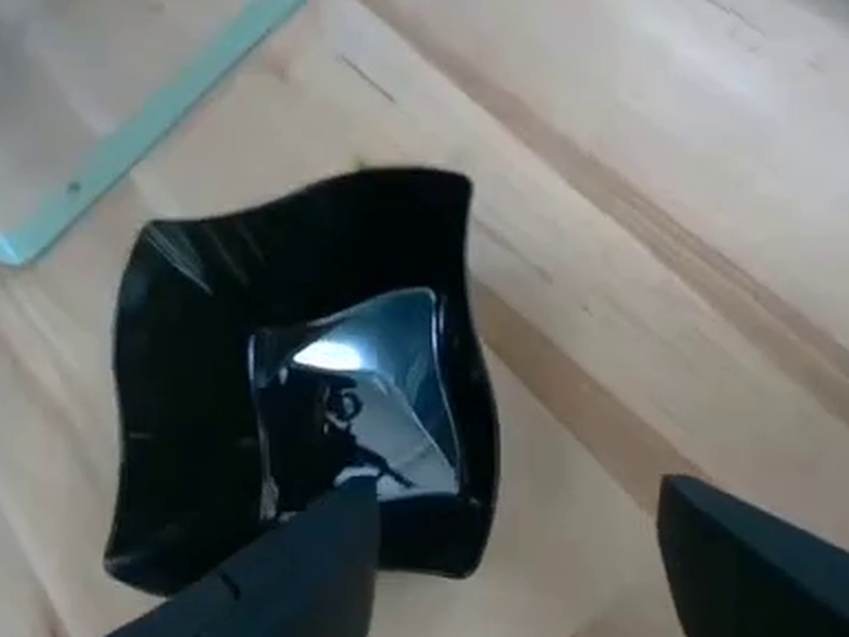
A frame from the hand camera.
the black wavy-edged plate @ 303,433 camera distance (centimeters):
16
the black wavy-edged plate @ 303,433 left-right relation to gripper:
left
